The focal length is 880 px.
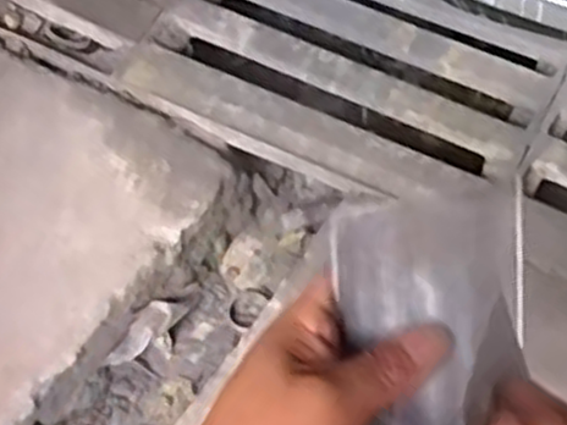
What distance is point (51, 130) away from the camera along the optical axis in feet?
5.758

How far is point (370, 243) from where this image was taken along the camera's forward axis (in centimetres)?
35.8

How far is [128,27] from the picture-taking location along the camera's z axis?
1892mm

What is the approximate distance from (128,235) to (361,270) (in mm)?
1297

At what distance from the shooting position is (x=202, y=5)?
1889 millimetres

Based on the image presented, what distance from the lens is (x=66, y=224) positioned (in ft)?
5.365

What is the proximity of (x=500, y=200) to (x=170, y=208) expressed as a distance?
62.1cm

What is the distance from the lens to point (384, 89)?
176.4 centimetres

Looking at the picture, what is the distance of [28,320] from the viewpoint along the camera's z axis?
5.122 feet

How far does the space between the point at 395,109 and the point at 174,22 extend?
503 millimetres

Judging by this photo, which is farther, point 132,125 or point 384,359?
point 132,125

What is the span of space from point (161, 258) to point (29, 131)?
379 mm

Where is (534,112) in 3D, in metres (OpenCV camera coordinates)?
(0.480, -0.190, 1.687)

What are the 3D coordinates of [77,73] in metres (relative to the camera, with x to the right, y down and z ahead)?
(-0.425, -0.286, 1.854)

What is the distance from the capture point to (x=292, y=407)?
0.321m

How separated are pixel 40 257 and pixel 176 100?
424 mm

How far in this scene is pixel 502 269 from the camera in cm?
34.3

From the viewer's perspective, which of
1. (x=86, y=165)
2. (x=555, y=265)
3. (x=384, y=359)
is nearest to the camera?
(x=384, y=359)

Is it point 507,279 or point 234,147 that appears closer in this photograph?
point 507,279

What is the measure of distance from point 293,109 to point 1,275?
0.624m

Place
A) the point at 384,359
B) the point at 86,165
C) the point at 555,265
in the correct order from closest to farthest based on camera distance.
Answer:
the point at 384,359 < the point at 555,265 < the point at 86,165

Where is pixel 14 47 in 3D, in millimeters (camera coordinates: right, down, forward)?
(-559, -343, 1869)

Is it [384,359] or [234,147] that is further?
[234,147]
